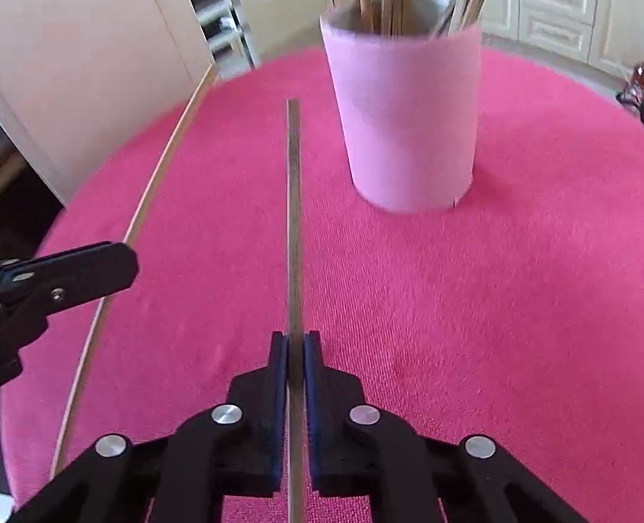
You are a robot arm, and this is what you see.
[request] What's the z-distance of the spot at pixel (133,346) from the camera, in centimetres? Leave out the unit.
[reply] 19.5
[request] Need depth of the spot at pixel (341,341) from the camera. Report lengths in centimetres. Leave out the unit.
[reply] 17.7
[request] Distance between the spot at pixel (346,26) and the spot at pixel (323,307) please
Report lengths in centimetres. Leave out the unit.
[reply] 15.2
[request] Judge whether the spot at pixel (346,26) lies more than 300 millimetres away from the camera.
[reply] no
